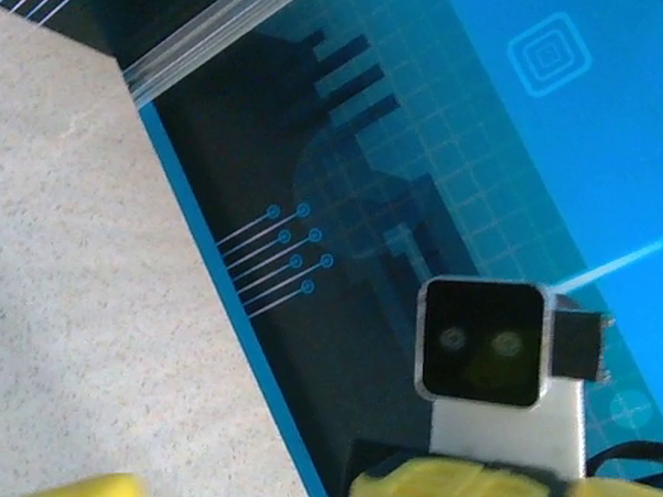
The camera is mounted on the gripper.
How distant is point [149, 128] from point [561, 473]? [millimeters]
767 mm
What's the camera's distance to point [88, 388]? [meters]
0.493 m
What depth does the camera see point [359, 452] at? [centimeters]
19.6 cm
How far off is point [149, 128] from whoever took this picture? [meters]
0.840 m
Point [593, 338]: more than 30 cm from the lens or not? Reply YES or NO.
NO
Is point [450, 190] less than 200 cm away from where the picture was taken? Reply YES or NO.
YES
